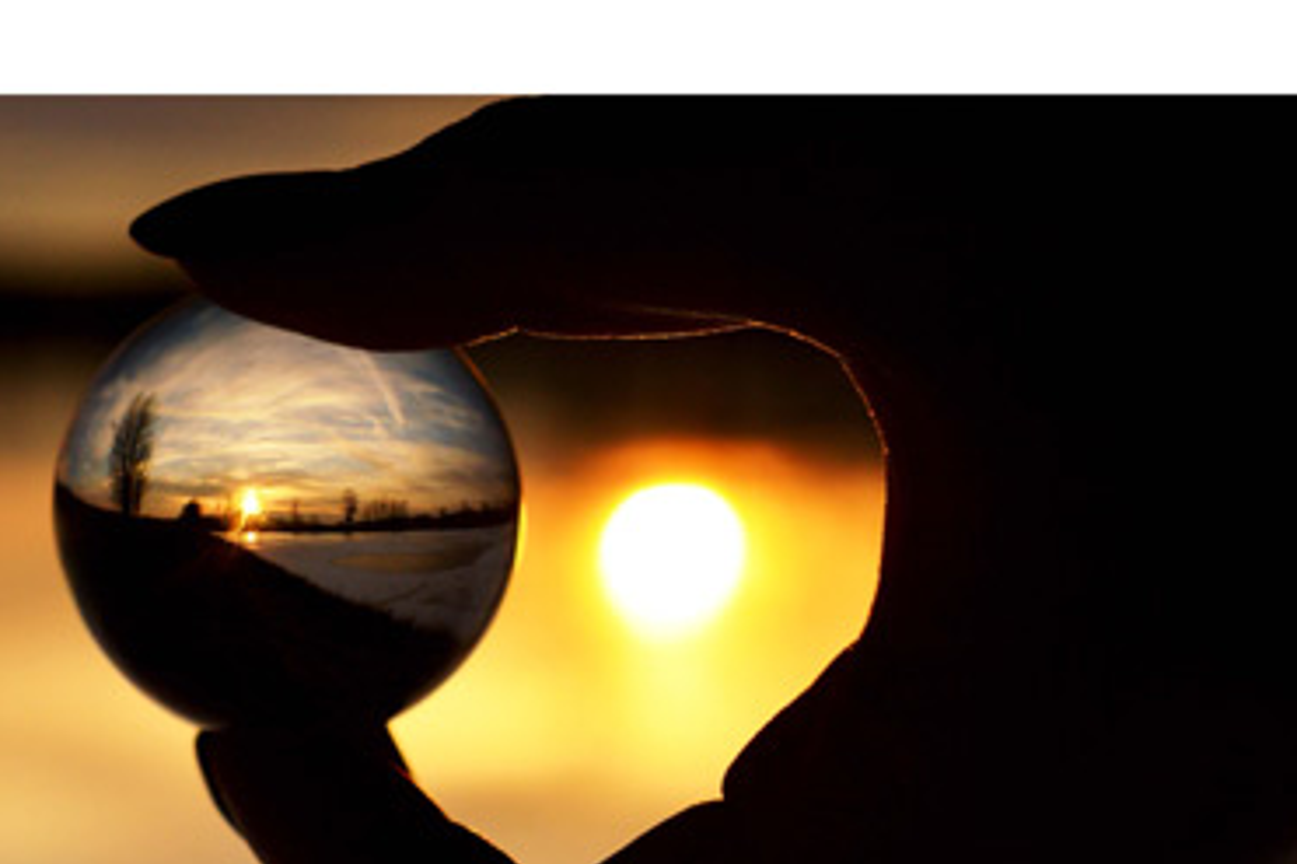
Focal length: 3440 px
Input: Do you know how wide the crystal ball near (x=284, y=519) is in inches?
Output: 1.8 inches
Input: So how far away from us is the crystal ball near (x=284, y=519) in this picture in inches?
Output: 12.9 inches
